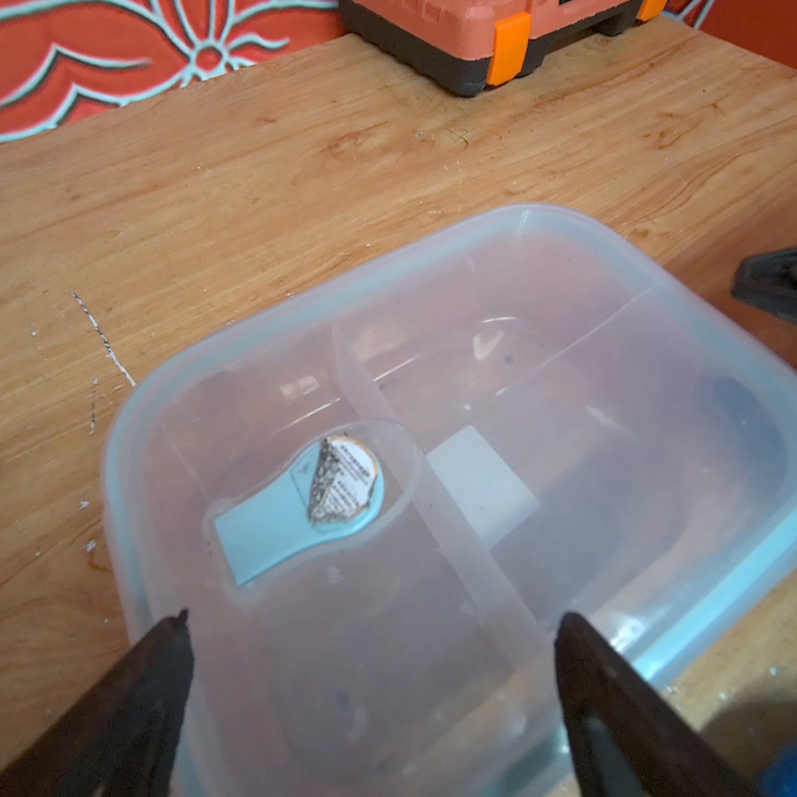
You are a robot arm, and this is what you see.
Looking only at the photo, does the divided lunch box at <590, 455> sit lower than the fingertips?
No

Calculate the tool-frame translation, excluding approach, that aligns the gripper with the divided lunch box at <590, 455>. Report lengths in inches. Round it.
right by 4 and down by 1

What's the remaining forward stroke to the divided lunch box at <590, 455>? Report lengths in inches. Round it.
4

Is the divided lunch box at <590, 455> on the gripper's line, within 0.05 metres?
No

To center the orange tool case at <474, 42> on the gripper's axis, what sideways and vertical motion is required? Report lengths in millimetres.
right by 80 and up by 149

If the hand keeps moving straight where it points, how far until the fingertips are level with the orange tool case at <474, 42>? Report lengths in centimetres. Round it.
33

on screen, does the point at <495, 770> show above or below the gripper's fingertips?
Below

